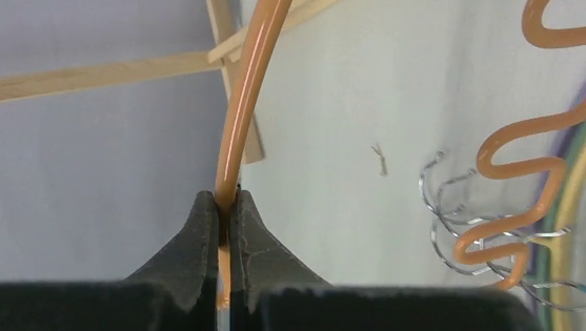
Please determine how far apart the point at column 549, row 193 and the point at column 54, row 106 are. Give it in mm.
Straight line: 500 mm.

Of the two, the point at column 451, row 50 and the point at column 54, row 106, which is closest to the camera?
That would be the point at column 451, row 50.

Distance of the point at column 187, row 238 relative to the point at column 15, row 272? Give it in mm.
Somewhere around 592 mm.

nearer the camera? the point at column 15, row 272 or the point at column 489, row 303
The point at column 489, row 303 is closer to the camera.

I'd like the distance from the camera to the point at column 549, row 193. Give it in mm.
Depth: 311 mm.

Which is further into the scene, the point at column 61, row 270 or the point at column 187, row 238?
The point at column 61, row 270, it's more distant.

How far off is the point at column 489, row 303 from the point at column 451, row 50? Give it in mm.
Just about 335 mm.

